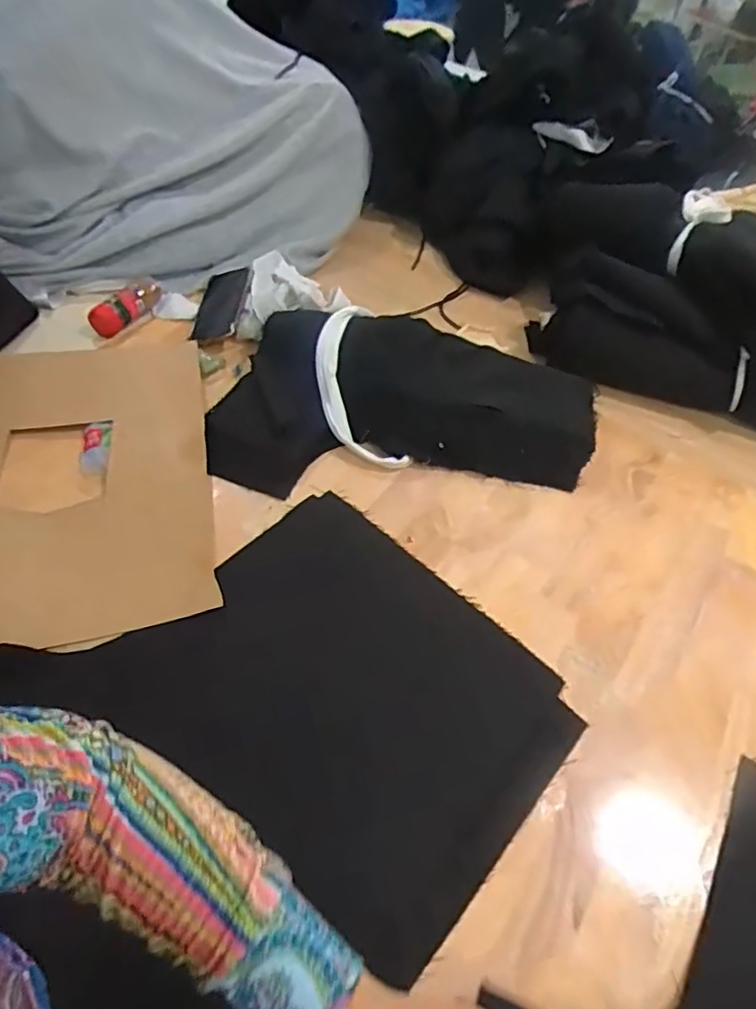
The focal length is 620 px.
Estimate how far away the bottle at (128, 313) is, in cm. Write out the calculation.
Edge pixels: (92, 330), (159, 286)
Actual span ≈ 11.2 cm
Span in pixels = √((159 - 92)² + (330 - 286)²) = 80 px
Depth = focal length · actual span / span in pixels = 620 · 11.2 / 80 = 86.8 cm
